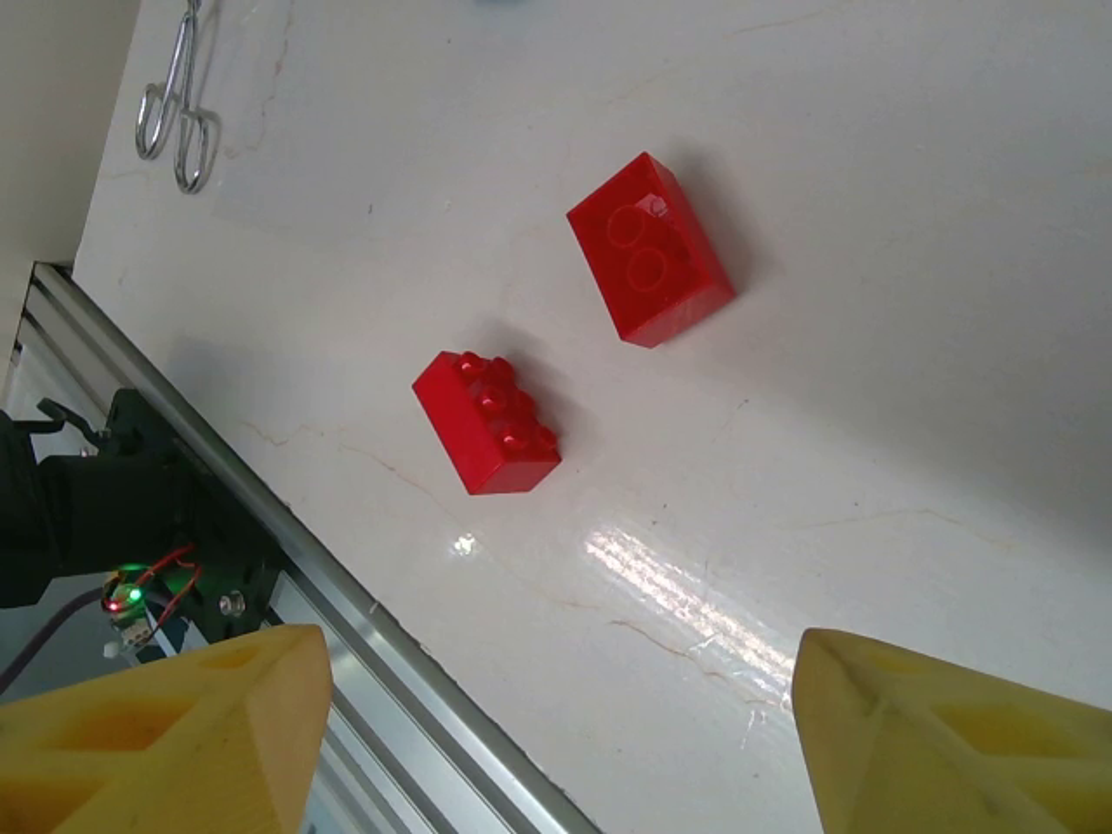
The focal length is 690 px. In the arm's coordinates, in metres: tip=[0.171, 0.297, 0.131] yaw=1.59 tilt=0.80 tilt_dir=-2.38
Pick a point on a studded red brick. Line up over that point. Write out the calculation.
Studded red brick: at (487, 423)
Going straight down, the gripper lands at: (803, 569)
Gap right in the image ≈ -0.092 m
Gap up in the image ≈ 0.043 m
Image right, in the arm's axes = (cos(yaw), sin(yaw)) = (cos(1.59), sin(1.59)) = (-0.019, 1.000)
Image up, in the arm's axes = (-sin(yaw), cos(yaw)) = (-1.000, -0.019)
Move = gap right × image right + gap up × image up = -0.092 × (-0.019, 1.000) + 0.043 × (-1.000, -0.019) = (-0.041, -0.093) m
Goal = tip + move = (0.171, 0.297) + (-0.041, -0.093) = (0.130, 0.204) m
Length of the move = √((-0.041)² + (-0.093)²) = 0.102 m
Lined up to begin with (within 0.02 m)? 0.102 ≥ 0.02, so no
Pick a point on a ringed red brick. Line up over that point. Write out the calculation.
Ringed red brick: at (650, 247)
Going straight down, the gripper lands at: (803, 569)
Gap right in the image ≈ -0.035 m
Gap up in the image ≈ 0.093 m
Image right, in the arm's axes = (cos(yaw), sin(yaw)) = (cos(1.59), sin(1.59)) = (-0.019, 1.000)
Image up, in the arm's axes = (-sin(yaw), cos(yaw)) = (-1.000, -0.019)
Move = gap right × image right + gap up × image up = -0.035 × (-0.019, 1.000) + 0.093 × (-1.000, -0.019) = (-0.092, -0.037) m
Goal = tip + move = (0.171, 0.297) + (-0.092, -0.037) = (0.079, 0.260) m
Length of the move = √((-0.092)² + (-0.037)²) = 0.099 m
Lined up to begin with (within 0.02 m)? 0.099 ≥ 0.02, so no
